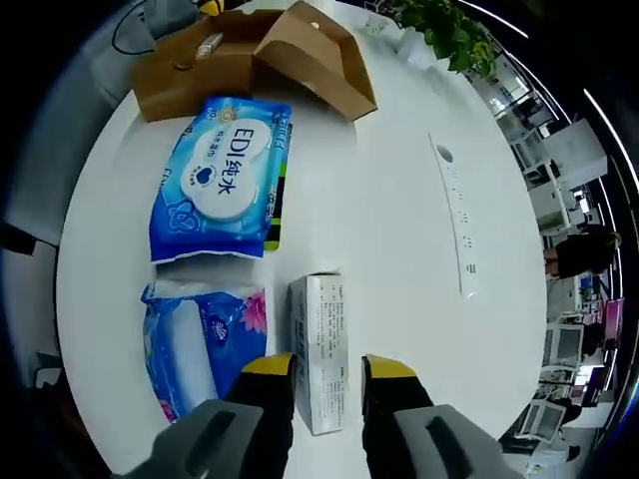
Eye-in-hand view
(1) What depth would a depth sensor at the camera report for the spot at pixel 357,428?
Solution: ~7 inches
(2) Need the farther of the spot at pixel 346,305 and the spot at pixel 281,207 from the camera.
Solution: the spot at pixel 281,207
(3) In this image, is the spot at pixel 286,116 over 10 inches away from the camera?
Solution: nope
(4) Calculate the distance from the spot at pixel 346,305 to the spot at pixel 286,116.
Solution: ~7 inches
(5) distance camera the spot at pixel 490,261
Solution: ~12 inches
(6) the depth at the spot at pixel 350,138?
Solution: ~10 inches
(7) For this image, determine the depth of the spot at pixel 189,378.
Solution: ~4 inches
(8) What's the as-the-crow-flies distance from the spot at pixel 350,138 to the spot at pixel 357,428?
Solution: ~14 inches
